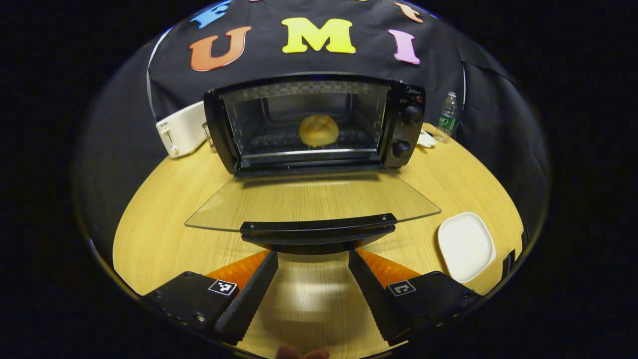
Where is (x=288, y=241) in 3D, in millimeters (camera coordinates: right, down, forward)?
(-23, 50, 114)

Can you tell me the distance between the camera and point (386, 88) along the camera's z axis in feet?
0.550

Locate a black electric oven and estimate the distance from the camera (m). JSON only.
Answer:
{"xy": [398, 124], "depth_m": 0.200}

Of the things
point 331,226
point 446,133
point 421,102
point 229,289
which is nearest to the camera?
point 229,289

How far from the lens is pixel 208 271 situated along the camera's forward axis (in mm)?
136

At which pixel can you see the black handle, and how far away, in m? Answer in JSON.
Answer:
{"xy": [318, 230], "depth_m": 0.109}

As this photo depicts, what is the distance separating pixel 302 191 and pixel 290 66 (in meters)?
0.598

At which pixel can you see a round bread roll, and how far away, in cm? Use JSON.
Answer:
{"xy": [318, 130], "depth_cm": 24.3}

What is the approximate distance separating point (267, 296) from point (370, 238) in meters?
0.131

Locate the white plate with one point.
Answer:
(465,245)

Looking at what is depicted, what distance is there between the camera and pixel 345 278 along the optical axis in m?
0.142

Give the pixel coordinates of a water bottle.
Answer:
[445, 117]

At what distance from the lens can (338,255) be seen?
0.165 m

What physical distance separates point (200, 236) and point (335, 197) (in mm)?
218

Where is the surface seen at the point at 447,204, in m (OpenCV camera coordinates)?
(0.224, 0.040, 0.206)

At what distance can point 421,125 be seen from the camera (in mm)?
201

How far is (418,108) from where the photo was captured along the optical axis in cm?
17.4

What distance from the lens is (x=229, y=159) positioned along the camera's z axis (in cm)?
23.0

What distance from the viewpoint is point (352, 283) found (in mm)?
137

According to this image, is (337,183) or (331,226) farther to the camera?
(337,183)

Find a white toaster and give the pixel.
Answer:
(180, 129)

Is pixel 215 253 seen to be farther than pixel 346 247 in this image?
Yes

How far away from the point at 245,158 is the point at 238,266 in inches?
7.75
